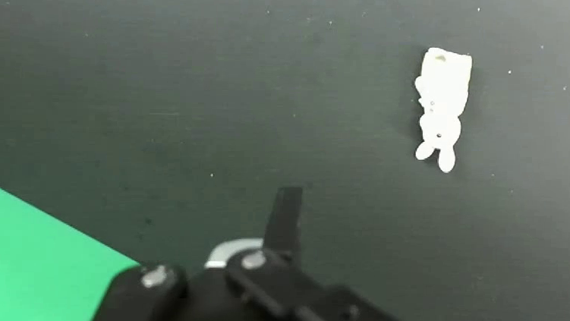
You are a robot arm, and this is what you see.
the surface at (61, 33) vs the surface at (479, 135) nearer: The surface at (479, 135).
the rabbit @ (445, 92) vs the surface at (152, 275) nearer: The surface at (152, 275).
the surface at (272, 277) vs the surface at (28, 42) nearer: The surface at (272, 277).
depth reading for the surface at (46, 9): 52.3 cm.
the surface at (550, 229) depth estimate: 46.7 cm.
